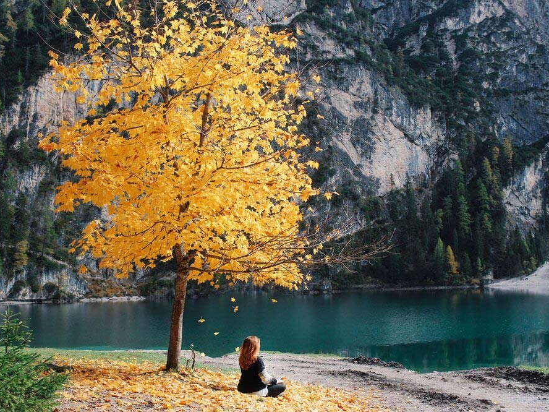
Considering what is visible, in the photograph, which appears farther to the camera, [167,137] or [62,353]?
[62,353]

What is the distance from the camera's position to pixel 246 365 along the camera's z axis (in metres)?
8.63

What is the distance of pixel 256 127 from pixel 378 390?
9476 mm

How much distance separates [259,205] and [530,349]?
31022 mm

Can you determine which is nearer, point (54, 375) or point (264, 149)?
point (54, 375)

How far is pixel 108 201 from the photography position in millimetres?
8718

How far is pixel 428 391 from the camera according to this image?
46.0 feet

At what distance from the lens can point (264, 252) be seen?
980 cm

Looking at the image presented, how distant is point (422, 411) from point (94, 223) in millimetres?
9115

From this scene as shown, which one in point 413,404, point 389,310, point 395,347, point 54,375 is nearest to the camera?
point 54,375

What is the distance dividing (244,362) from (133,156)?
172 inches

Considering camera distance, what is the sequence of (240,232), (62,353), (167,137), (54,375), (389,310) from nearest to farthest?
(54,375) → (167,137) → (240,232) → (62,353) → (389,310)

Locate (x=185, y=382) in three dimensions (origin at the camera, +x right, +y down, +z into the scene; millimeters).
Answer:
(-1924, 3832, 10232)

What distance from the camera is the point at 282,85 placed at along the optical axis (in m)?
11.6

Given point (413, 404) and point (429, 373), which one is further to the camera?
point (429, 373)

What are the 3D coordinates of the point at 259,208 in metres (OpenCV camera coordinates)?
(-0.33, 0.06, 10.22)

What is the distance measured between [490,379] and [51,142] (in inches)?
628

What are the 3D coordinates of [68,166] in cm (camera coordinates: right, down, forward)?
(-399, -76, 922)

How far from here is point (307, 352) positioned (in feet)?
111

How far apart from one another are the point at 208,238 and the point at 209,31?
15.2ft

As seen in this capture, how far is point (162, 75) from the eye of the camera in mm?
8925

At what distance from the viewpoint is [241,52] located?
380 inches

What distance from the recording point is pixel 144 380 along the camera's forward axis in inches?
393
